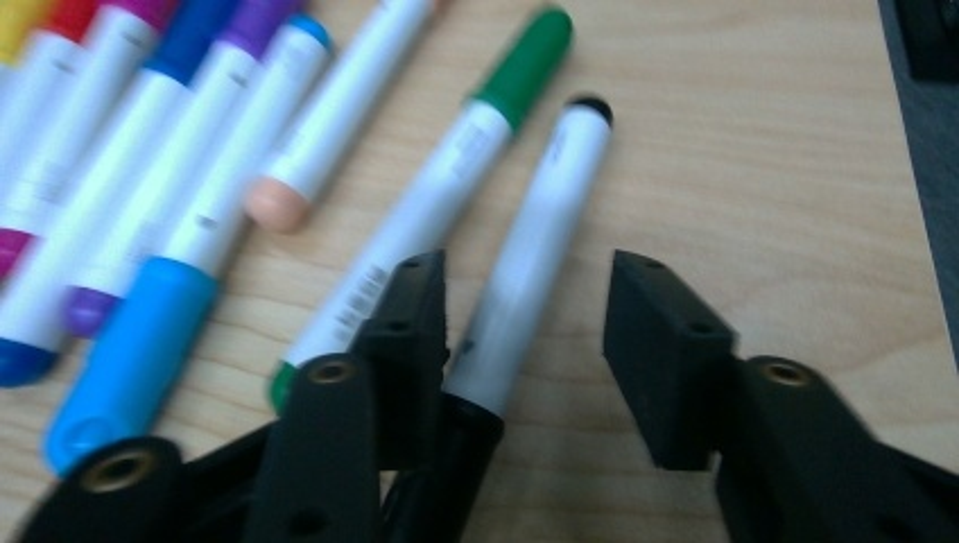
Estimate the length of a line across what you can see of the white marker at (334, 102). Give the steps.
True span ~ 1.6 cm
Endpoints: (316, 90), (363, 122)
Span in the image = sqrt((363 - 316)**2 + (122 - 90)**2) = 57 px
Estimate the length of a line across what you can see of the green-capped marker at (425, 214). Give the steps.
True span ~ 1.4 cm
Endpoints: (403, 198), (447, 230)
Span in the image = sqrt((447 - 403)**2 + (230 - 198)**2) = 54 px
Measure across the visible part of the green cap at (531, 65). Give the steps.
True span ~ 1.5 cm
Endpoints: (509, 48), (549, 78)
Span in the image = sqrt((549 - 509)**2 + (78 - 48)**2) = 50 px
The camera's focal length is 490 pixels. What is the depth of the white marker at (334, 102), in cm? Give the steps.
Distance from the camera = focal length * true span / span in the image = 490 * 1.6 / 57 = 13.8 cm
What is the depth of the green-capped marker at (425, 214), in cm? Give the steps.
Distance from the camera = focal length * true span / span in the image = 490 * 1.4 / 54 = 12.7 cm
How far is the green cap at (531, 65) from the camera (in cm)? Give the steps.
Distance from the camera = focal length * true span / span in the image = 490 * 1.5 / 50 = 14.7 cm
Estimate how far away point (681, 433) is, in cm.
7.3
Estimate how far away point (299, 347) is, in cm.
11.0
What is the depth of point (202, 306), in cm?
11.9
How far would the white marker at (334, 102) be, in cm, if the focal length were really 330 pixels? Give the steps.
Distance from the camera = focal length * true span / span in the image = 330 * 1.6 / 57 = 9.3 cm
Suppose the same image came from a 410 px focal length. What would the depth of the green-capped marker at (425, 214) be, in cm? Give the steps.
Distance from the camera = focal length * true span / span in the image = 410 * 1.4 / 54 = 10.6 cm
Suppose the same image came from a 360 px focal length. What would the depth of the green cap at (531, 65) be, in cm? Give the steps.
Distance from the camera = focal length * true span / span in the image = 360 * 1.5 / 50 = 10.8 cm
